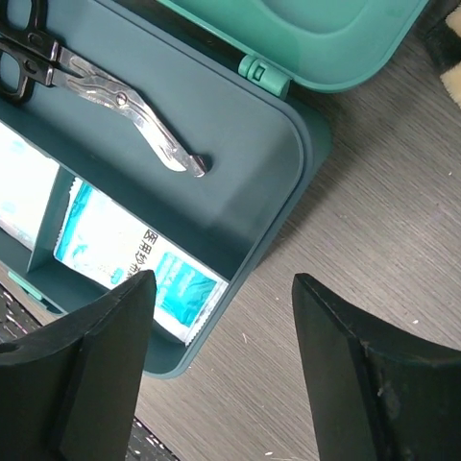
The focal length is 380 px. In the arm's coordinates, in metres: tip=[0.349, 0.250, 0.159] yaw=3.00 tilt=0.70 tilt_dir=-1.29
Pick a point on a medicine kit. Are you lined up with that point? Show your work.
Medicine kit: pixel (181, 141)
Where the gripper would land, going straight down: (247, 256)
Gap right in the image: about -0.035 m
Gap up in the image: about 0.053 m
Image right, in the arm's axes = (cos(yaw), sin(yaw)) = (cos(3.00), sin(3.00)) = (-0.990, 0.141)
Image up, in the arm's axes = (-sin(yaw), cos(yaw)) = (-0.141, -0.990)
Move = gap right * image right + gap up * image up = -0.035 * (-0.990, 0.141) + 0.053 * (-0.141, -0.990) = (0.027, -0.057) m
New position = tip + move = (0.349, 0.250) + (0.027, -0.057) = (0.376, 0.193) m
Length of the move = sqrt(0.027^2 + (-0.057)^2) = 0.063 m
Lined up (within 0.02 m)? 0.063 >= 0.02, so no
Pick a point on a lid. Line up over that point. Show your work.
Lid: pixel (330, 45)
Where the gripper would land, going straight down: (247, 256)
Gap right in the image: about 0.033 m
Gap up in the image: about 0.093 m
Image right, in the arm's axes = (cos(yaw), sin(yaw)) = (cos(3.00), sin(3.00)) = (-0.990, 0.141)
Image up, in the arm's axes = (-sin(yaw), cos(yaw)) = (-0.141, -0.990)
Move = gap right * image right + gap up * image up = 0.033 * (-0.990, 0.141) + 0.093 * (-0.141, -0.990) = (-0.046, -0.087) m
New position = tip + move = (0.349, 0.250) + (-0.046, -0.087) = (0.303, 0.163) m
Length of the move = sqrt((-0.046)^2 + (-0.087)^2) = 0.098 m
Lined up already (within 0.02 m)? 0.098 >= 0.02, so no
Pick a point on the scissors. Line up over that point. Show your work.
Scissors: pixel (39, 55)
Where the gripper would land, going straight down: (247, 256)
Gap right in the image: about -0.112 m
Gap up in the image: about 0.097 m
Image right, in the arm's axes = (cos(yaw), sin(yaw)) = (cos(3.00), sin(3.00)) = (-0.990, 0.141)
Image up, in the arm's axes = (-sin(yaw), cos(yaw)) = (-0.141, -0.990)
Move = gap right * image right + gap up * image up = -0.112 * (-0.990, 0.141) + 0.097 * (-0.141, -0.990) = (0.097, -0.112) m
New position = tip + move = (0.349, 0.250) + (0.097, -0.112) = (0.446, 0.138) m
Length of the move = sqrt(0.097^2 + (-0.112)^2) = 0.148 m
Lined up already (within 0.02 m)? 0.148 >= 0.02, so no
